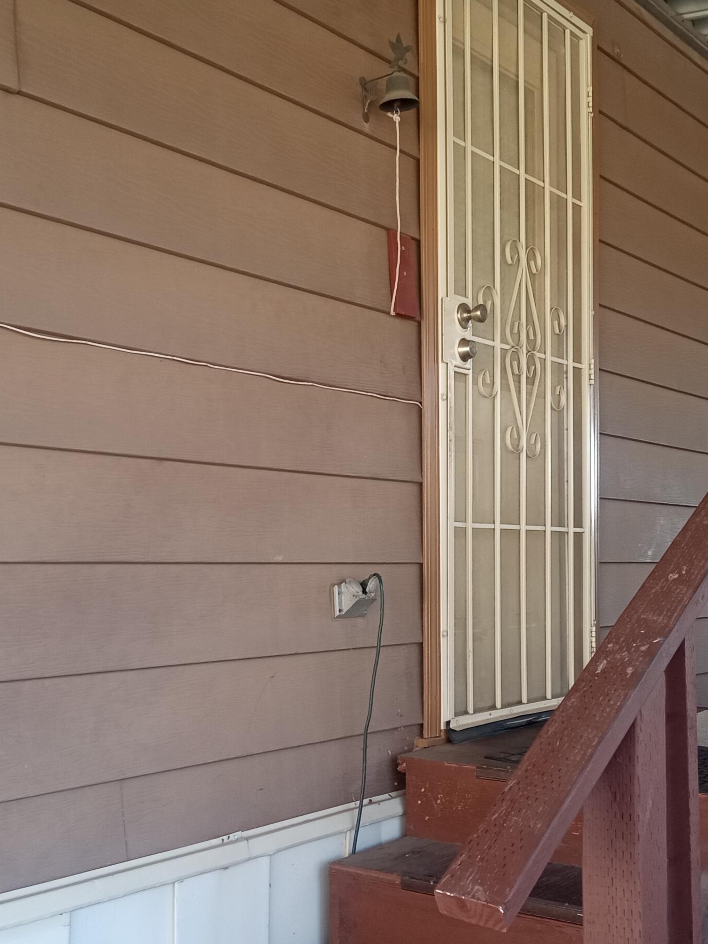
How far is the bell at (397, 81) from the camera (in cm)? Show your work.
Endpoints: (398, 34), (398, 114)
True span ≈ 18.8 cm
Span in the image = 114 - 34 = 80 px
Focal length ≈ 1260 px
Depth = focal length * true span / span in the image = 1260 * 18.8 / 80 = 296.1 cm
